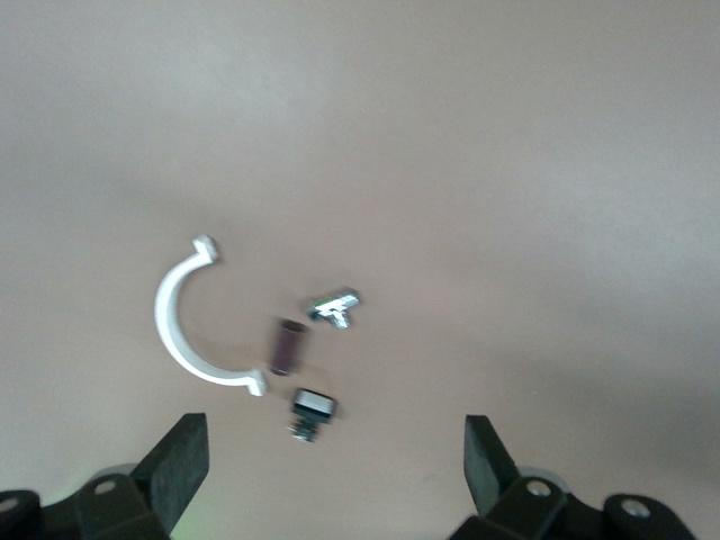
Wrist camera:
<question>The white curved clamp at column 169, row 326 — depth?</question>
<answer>0.523 m</answer>
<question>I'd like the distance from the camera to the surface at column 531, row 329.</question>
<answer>0.509 m</answer>
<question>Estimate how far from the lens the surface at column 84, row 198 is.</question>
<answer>0.509 m</answer>
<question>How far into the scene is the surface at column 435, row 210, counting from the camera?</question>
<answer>0.484 m</answer>
